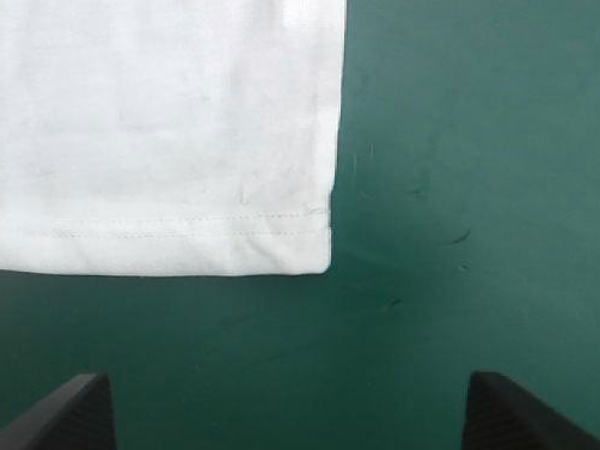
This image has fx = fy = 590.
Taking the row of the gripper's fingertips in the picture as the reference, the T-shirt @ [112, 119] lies above it.
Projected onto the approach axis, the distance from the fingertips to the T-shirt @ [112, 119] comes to 11.6 cm.
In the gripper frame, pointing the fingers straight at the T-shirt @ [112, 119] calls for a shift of 6.2 cm left and 4.5 cm up.
